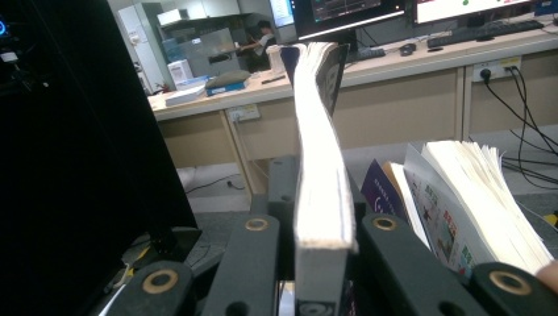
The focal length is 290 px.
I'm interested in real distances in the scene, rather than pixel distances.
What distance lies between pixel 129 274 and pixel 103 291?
0.140 meters

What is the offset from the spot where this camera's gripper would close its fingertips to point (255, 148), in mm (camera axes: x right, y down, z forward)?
(-141, -67, 1548)

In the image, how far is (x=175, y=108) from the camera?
5.348 ft

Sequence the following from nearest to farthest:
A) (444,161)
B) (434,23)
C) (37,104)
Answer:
(444,161), (37,104), (434,23)

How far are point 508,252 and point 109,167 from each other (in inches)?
64.32

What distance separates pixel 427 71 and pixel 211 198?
1573 mm

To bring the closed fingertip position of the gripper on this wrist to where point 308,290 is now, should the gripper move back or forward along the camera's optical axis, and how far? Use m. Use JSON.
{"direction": "back", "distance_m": 0.054}

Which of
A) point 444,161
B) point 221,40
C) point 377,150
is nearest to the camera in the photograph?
point 444,161

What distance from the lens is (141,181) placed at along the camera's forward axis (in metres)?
1.424

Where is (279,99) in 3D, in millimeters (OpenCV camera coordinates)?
(4, -304, 1470)

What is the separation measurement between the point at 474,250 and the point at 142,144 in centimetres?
140.1

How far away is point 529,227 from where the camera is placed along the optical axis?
0.143 meters

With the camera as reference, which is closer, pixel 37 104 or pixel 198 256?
pixel 37 104

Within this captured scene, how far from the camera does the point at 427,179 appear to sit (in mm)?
215

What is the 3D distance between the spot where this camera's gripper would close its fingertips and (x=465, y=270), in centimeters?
12.1

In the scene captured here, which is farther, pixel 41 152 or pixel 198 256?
pixel 198 256

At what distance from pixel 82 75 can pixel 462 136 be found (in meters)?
1.738

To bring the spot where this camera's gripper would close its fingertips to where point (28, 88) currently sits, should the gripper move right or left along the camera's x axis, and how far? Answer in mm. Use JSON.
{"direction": "left", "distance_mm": 952}

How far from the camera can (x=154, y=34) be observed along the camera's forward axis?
4498 millimetres

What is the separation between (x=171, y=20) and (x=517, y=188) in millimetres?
4818

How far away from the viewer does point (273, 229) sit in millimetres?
69

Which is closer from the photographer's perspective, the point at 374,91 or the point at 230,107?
the point at 374,91

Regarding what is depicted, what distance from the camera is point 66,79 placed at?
3.840 feet

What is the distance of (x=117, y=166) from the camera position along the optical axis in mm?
1348

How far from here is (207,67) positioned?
466.6 centimetres

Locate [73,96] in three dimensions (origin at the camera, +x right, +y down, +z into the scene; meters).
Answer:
(-0.874, -0.263, 1.206)

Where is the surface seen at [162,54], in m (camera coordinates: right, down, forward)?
(-1.880, -1.681, 4.605)
